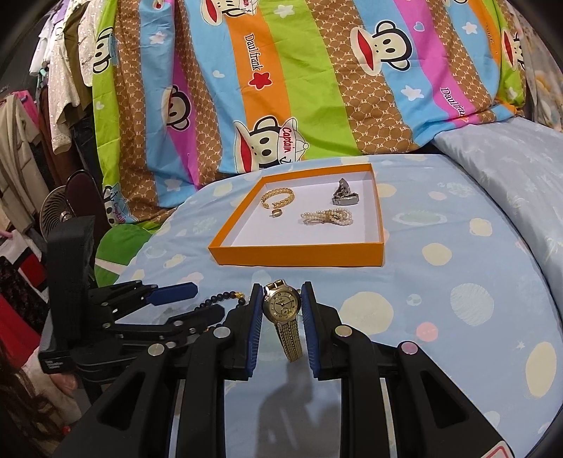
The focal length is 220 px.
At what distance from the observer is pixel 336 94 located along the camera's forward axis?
481mm

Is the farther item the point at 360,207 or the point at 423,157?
the point at 423,157

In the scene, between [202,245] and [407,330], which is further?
[202,245]

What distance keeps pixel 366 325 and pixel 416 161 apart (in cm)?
36.4

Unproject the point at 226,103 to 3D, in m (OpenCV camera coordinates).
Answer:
(-0.169, -0.397, 0.543)

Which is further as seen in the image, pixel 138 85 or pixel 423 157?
pixel 138 85

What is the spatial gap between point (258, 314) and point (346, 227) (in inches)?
7.92

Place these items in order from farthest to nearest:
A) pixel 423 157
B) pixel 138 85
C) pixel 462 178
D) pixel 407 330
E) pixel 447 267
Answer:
pixel 138 85
pixel 423 157
pixel 462 178
pixel 447 267
pixel 407 330

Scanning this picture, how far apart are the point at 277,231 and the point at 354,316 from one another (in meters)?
0.170

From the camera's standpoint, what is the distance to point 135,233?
1.877 ft

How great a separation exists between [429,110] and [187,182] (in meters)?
0.794

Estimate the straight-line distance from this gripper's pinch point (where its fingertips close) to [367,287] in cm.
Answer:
10.3

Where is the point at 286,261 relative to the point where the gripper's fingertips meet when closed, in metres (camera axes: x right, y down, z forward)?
(0.003, -0.010, 0.110)

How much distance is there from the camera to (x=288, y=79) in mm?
514

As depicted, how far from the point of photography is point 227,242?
1.000ft

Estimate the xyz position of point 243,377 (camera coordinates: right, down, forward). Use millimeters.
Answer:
(-14, 49, 64)

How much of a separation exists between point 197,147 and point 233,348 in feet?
2.470

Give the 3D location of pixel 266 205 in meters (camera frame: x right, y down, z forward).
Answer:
(-0.027, -0.053, 0.366)

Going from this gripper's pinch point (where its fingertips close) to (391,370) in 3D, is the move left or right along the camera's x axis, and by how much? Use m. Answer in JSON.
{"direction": "right", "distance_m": 0.038}

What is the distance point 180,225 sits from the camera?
16.84 inches

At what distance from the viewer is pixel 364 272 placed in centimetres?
20.7

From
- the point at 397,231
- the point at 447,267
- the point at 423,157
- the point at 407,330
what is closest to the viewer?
the point at 407,330

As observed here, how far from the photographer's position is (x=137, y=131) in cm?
51.4

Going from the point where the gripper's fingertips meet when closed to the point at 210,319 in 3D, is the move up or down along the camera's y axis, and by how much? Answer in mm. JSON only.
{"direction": "down", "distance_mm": 35}

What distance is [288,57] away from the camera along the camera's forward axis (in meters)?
0.489

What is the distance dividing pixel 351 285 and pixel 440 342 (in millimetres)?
104

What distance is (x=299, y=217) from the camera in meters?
0.322
